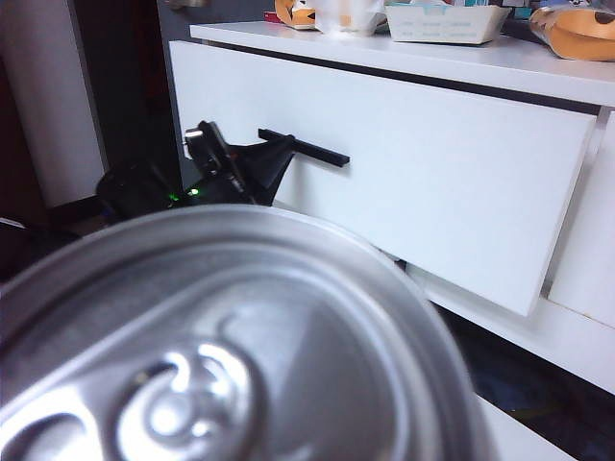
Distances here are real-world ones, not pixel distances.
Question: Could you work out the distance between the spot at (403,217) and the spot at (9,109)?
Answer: 200.5 centimetres

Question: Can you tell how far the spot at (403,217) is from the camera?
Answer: 53.5 centimetres

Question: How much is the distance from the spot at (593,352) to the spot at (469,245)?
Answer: 15.4 centimetres

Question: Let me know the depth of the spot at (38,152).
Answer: 205.4 centimetres

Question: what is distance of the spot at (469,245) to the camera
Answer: 48.2 centimetres

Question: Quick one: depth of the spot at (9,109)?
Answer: 187.1 centimetres

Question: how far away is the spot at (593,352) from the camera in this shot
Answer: 42.6 centimetres

